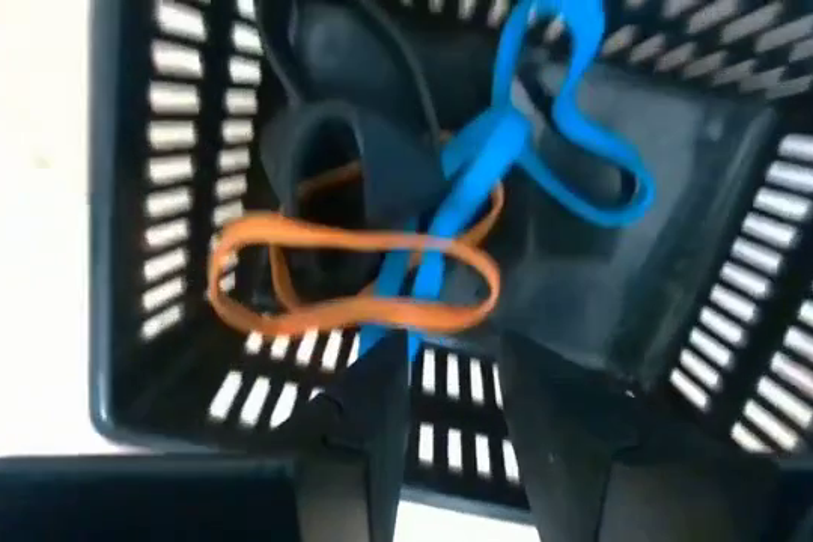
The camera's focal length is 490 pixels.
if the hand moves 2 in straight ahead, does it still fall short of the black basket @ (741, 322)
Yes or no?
No
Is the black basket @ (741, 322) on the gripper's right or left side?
Right
